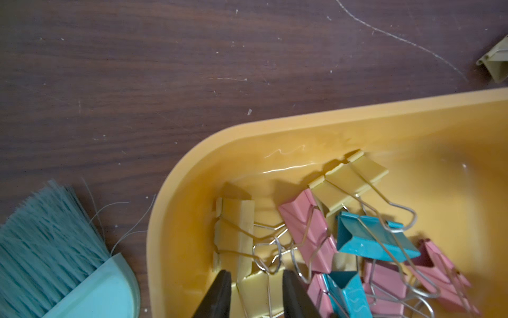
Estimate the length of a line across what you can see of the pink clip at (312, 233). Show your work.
Physical size ≈ 2.6 cm
Edge pixels: (295, 242), (327, 226)
Size in the image = √((327 - 295)² + (242 - 226)²) = 36 px
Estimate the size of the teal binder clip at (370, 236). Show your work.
Physical size ≈ 5.9 cm
Edge pixels: (337, 230), (414, 246)
Size in the image = √((414 - 337)² + (246 - 230)²) = 79 px
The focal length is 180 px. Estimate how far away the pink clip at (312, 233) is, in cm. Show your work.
Depth = focal length · physical size / size in the image = 180 · 2.6 / 36 = 13.0 cm
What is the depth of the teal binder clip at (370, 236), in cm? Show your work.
Depth = focal length · physical size / size in the image = 180 · 5.9 / 79 = 13.4 cm
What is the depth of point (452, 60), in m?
0.16
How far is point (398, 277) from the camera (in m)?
0.14
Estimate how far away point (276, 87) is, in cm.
14.7
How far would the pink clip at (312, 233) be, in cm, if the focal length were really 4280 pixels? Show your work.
Depth = focal length · physical size / size in the image = 4280 · 2.6 / 36 = 309.1 cm
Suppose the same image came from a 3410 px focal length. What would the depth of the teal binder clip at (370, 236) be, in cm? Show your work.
Depth = focal length · physical size / size in the image = 3410 · 5.9 / 79 = 254.7 cm
